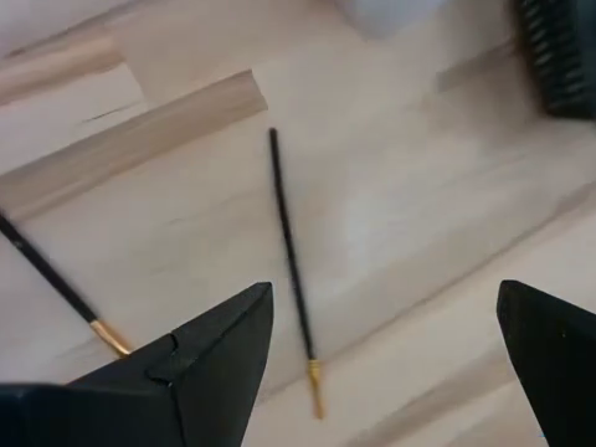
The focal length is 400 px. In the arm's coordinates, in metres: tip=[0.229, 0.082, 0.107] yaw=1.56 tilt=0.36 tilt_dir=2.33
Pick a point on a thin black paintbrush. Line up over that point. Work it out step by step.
Thin black paintbrush: pixel (313, 366)
Where the gripper would land: (315, 242)
Error right in the image ≈ -0.002 m
Error up in the image ≈ -0.070 m
Image right, in the arm's axes = (cos(yaw), sin(yaw)) = (cos(1.56), sin(1.56)) = (0.011, 1.000)
Image up, in the arm's axes = (-sin(yaw), cos(yaw)) = (-1.000, 0.011)
Move = error right × image right + error up × image up = -0.002 × (0.011, 1.000) + (-0.070) × (-1.000, 0.011) = (0.070, -0.003) m
New position = tip + move = (0.229, 0.082) + (0.070, -0.003) = (0.299, 0.079) m
Length of the move = √(0.070² + (-0.003)²) = 0.070 m
Lined up before the move (within 0.02 m)? 0.070 ≥ 0.02, so no
